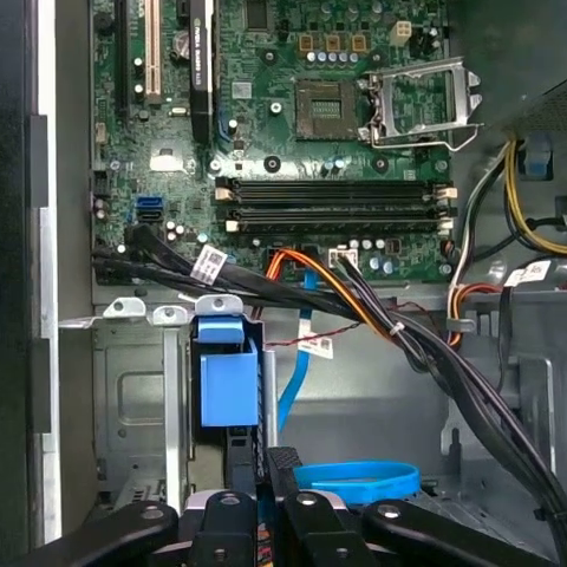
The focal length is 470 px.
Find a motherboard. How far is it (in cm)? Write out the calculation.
Pixel: (239, 130)
Edge pixels: (93, 141), (435, 141)
Size in pixels = 435 - 93 = 342 px
Actual size ≈ 22.9 cm
Distance = focal length * actual size / size in pixels = 470 * 22.9 / 342 = 31.5 cm
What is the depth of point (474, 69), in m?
0.306
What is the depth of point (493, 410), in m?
0.233
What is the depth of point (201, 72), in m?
0.248
